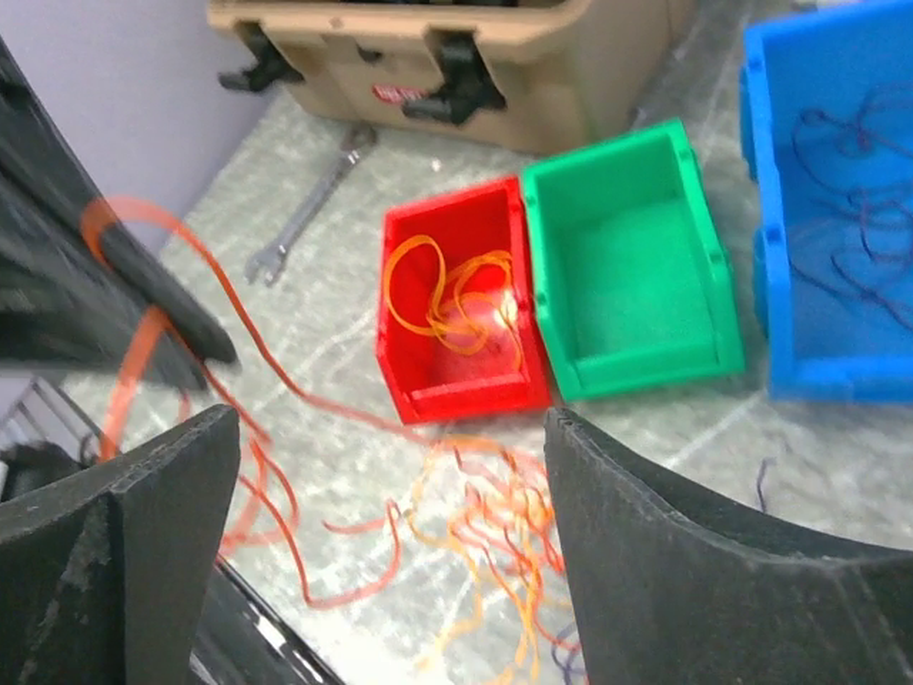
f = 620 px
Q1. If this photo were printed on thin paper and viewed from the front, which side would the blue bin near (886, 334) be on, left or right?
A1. right

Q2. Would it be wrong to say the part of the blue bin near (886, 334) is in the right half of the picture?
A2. no

